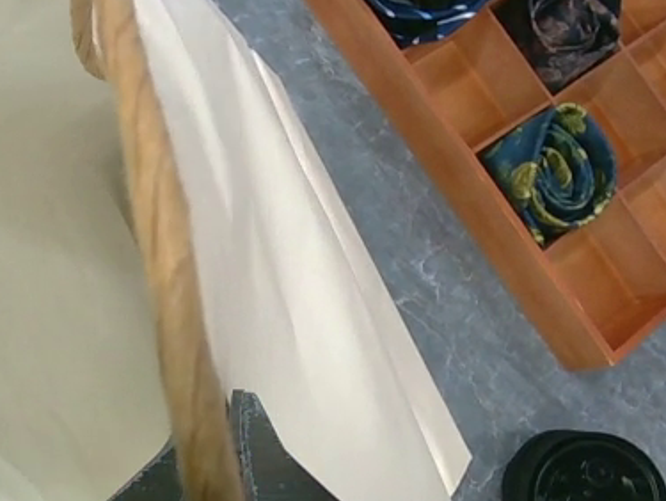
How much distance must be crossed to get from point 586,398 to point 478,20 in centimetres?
29.1

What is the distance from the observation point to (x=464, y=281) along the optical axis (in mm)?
526

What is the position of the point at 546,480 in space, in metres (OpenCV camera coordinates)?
(0.136, 0.148, 0.455)

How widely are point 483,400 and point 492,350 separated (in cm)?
3.7

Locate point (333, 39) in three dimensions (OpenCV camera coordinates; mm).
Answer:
(-2, -157, 540)

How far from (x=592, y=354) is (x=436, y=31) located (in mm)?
246

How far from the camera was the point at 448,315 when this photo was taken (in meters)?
0.514

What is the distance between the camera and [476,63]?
564 mm

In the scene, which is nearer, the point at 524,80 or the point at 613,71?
the point at 524,80

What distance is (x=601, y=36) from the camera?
21.56 inches

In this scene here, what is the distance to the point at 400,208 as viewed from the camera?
0.523m

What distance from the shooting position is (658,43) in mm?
623

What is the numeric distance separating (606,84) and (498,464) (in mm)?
310

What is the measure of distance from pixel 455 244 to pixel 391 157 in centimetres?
8.0

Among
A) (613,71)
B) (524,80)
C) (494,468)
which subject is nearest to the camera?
(494,468)

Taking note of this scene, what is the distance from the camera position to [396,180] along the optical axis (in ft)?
1.733

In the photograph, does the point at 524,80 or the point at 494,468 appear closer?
the point at 494,468

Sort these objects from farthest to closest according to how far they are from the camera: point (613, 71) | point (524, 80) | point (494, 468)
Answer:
point (613, 71) → point (524, 80) → point (494, 468)

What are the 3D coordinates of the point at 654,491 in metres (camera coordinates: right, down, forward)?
(0.203, 0.154, 0.459)

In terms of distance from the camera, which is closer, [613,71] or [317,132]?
[317,132]

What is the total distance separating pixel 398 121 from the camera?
532 millimetres

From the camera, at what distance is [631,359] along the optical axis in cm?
55.9

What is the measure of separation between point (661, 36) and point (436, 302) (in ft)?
1.000
